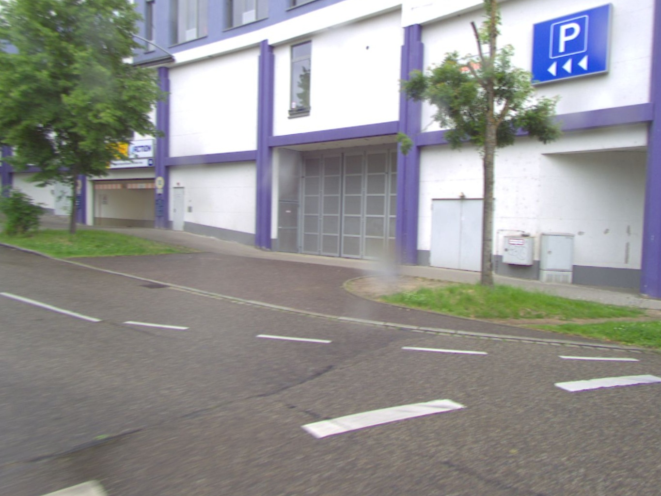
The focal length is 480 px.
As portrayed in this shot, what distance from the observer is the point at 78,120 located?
14549mm

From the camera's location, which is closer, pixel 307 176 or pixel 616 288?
pixel 616 288

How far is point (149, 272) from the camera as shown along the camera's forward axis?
11608mm

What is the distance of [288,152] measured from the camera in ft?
69.5

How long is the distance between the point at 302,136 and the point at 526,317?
1230 cm

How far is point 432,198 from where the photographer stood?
622 inches

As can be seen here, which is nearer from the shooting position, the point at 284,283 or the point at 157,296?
the point at 157,296

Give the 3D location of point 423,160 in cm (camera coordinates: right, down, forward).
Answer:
(307, -278, 1595)

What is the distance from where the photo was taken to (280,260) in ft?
50.2

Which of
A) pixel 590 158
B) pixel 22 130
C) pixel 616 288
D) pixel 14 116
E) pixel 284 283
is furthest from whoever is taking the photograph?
pixel 22 130

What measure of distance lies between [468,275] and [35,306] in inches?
396

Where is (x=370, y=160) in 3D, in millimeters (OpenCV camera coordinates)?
(1624, -3431, 19592)

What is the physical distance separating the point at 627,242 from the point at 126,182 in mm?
27334

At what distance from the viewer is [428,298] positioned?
377 inches

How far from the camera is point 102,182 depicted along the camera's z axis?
95.5 ft

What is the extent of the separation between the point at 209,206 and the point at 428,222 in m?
11.4

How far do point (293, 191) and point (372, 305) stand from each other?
1325cm

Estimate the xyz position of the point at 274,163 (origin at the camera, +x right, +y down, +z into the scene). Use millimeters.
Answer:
(-2398, -3484, 20500)

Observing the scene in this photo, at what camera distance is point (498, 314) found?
889cm

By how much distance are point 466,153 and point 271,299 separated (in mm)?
8579

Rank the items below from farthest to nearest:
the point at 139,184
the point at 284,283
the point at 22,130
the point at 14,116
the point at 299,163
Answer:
the point at 139,184, the point at 299,163, the point at 22,130, the point at 14,116, the point at 284,283

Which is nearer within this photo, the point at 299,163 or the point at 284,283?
the point at 284,283

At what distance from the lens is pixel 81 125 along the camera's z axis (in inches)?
573
